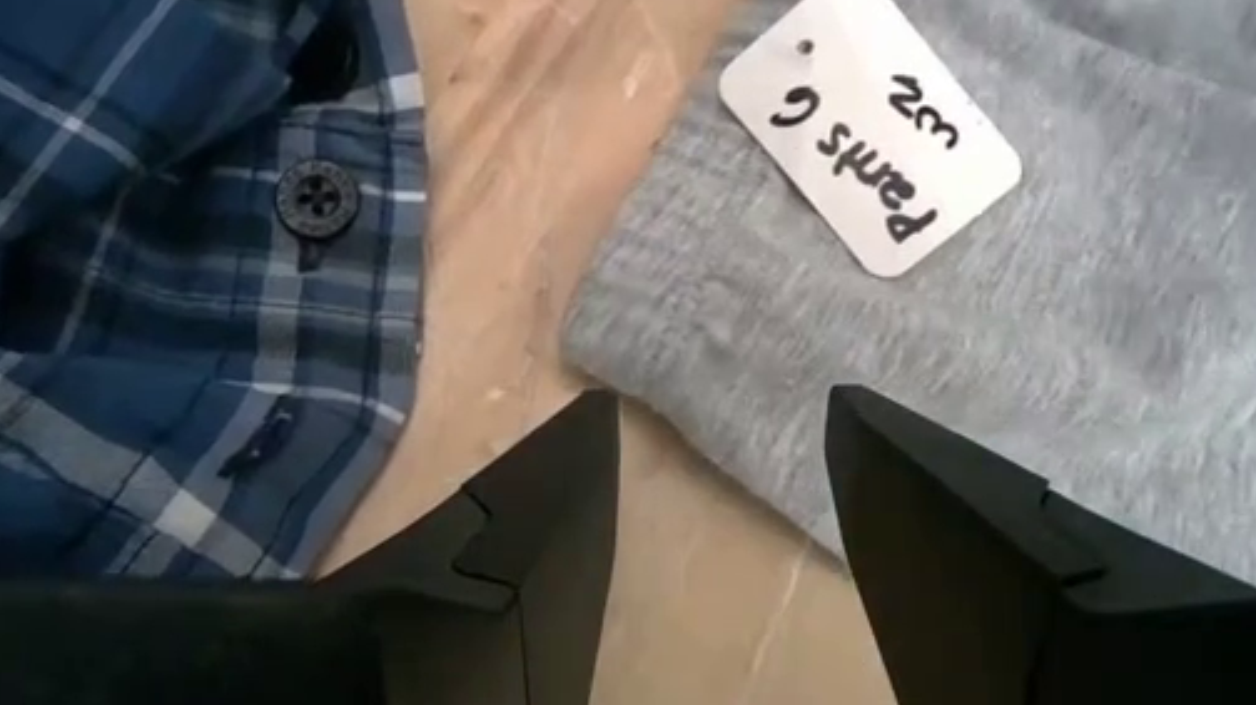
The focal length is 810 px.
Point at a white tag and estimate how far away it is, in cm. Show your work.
Position in the image: (848, 98)
Opposite edges: (783, 20), (955, 234)
Apparent size = √((955 - 783)² + (234 - 20)²) = 275 px
Physical size ≈ 5.4 cm
Distance from the camera = focal length · physical size / apparent size = 810 · 5.4 / 275 = 15.9 cm
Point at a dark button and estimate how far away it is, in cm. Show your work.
Position in the image: (315, 195)
Opposite edges: (277, 200), (360, 200)
Apparent size = 360 - 277 = 83 px
Physical size ≈ 1.3 cm
Distance from the camera = focal length · physical size / apparent size = 810 · 1.3 / 83 = 12.7 cm
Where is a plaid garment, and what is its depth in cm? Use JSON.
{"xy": [120, 367], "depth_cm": 10.4}
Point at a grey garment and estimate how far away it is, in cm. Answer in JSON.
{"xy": [1152, 332], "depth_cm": 14.7}
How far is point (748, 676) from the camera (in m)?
0.121
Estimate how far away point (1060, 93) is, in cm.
16.5
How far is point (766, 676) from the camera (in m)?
0.121
